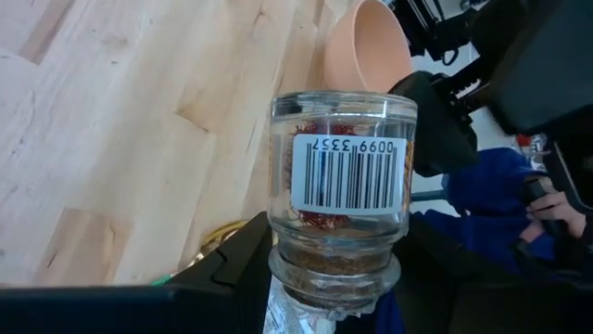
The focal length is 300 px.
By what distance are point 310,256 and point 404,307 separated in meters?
0.03

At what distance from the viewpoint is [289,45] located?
0.36 meters

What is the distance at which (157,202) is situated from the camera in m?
0.23

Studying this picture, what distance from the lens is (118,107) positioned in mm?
220

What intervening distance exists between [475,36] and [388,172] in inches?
5.01

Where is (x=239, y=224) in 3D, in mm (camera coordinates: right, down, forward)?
(-55, 50, 280)

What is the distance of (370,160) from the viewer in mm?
70

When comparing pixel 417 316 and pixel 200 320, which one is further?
pixel 417 316

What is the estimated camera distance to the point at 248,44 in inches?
12.33

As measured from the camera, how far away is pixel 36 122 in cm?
18.6

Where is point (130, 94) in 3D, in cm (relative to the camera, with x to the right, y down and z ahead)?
(-12.8, -5.8, 22.7)

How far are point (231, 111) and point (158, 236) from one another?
13.0cm

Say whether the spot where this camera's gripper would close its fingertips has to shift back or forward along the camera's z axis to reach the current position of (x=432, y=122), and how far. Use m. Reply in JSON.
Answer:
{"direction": "forward", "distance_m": 0.049}

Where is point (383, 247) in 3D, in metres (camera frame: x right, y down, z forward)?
(0.021, 0.019, 0.075)

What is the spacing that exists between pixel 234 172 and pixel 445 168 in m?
0.19

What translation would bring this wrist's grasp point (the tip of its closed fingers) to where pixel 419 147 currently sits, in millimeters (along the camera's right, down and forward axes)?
(55, -31, 51)

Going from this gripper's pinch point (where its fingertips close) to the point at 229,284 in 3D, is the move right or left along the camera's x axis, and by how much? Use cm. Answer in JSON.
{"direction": "left", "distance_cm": 2.4}

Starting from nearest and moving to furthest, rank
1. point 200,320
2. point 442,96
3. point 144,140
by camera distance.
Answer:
point 200,320 < point 442,96 < point 144,140

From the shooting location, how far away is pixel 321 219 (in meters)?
0.07

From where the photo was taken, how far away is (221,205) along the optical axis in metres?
0.28

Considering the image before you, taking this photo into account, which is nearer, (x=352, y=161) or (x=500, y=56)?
(x=352, y=161)

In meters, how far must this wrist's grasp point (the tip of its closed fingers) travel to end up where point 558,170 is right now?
0.14

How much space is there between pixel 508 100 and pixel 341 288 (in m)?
0.06

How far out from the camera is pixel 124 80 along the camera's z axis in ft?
0.73

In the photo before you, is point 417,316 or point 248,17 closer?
point 417,316

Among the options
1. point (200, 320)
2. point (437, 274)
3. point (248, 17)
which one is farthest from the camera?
point (248, 17)

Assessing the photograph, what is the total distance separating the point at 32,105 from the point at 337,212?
0.705 ft
